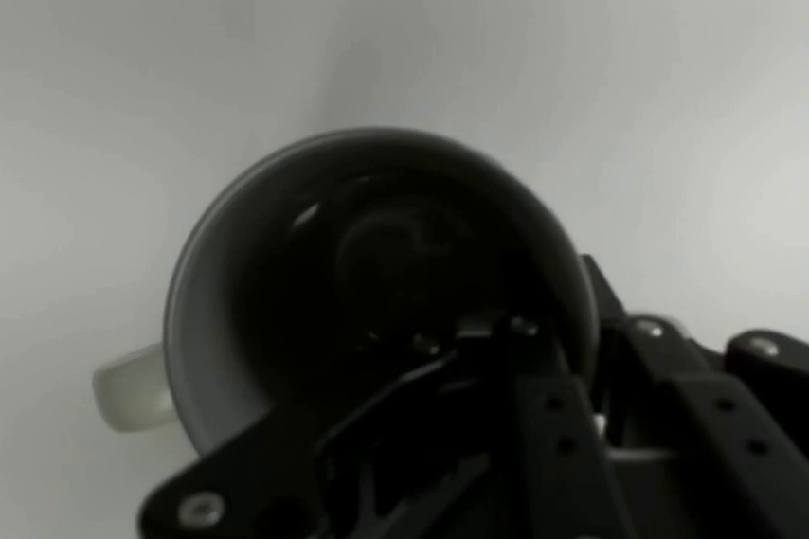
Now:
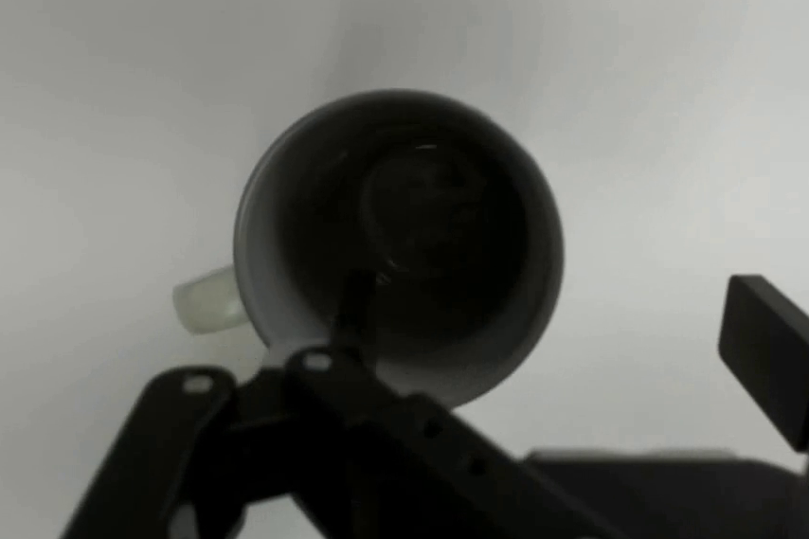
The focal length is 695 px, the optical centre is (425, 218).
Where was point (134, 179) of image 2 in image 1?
[83, 224]
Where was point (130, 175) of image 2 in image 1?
[79, 220]
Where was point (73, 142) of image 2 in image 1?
[16, 179]
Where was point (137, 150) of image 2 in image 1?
[89, 191]
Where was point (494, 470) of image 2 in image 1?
on the gripper
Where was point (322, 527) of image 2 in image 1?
on the gripper
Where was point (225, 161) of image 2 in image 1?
[190, 208]
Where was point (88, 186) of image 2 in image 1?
[30, 230]
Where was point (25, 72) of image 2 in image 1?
out of view
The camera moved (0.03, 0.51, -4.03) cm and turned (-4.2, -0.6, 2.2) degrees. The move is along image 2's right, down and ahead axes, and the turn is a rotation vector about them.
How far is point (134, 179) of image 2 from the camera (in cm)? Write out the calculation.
Match in image 1: (83, 224)
Lens distortion: small
Corrected for the turn = (83, 224) rotated by (4.2, 0.6, -2.2) degrees = (91, 186)
Shift in x = 91 - 134 = -43 px
Pixels from centre = 91 - 425 = -334 px
Depth = (focal length * move right - pixels from centre * move ahead) / shift = (695 * 0.03 - (-334) * (-4.03)) / (-43) = (20.85 - 1346.02) / (-43) = -1325.17 / (-43) = 30.8 cm
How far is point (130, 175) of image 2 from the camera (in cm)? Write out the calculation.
Match in image 1: (79, 220)
Lens distortion: small
Corrected for the turn = (79, 220) rotated by (4.2, 0.6, -2.2) degrees = (87, 182)
Shift in x = 87 - 130 = -43 px
Pixels from centre = 87 - 425 = -338 px
Depth = (focal length * move right - pixels from centre * move ahead) / shift = (695 * 0.03 - (-338) * (-4.03)) / (-43) = (20.85 - 1362.14) / (-43) = -1341.29 / (-43) = 31.2 cm
